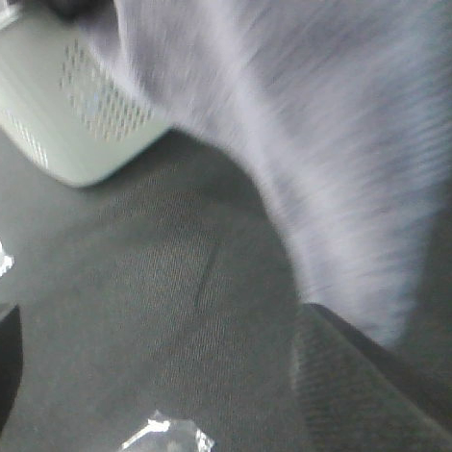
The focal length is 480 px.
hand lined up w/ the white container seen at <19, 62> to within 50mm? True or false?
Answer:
False.
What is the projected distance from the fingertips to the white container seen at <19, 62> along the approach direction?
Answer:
Approximately 0.372m.
